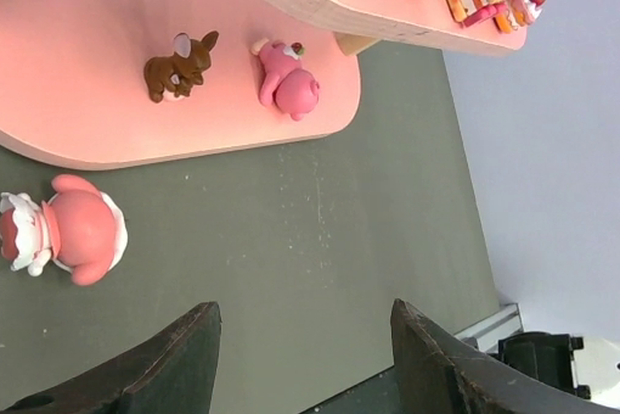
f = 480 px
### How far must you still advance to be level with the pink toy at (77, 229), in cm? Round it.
8 cm.

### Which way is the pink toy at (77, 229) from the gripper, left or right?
Left.

